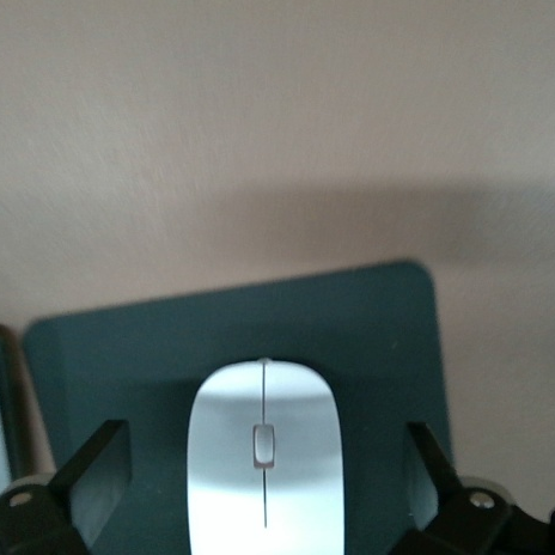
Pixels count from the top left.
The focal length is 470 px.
Where do I need to move, side to side and up and down, to be pointing at the mouse @ <264, 453>? -> 1 mm to the left; 3 mm down
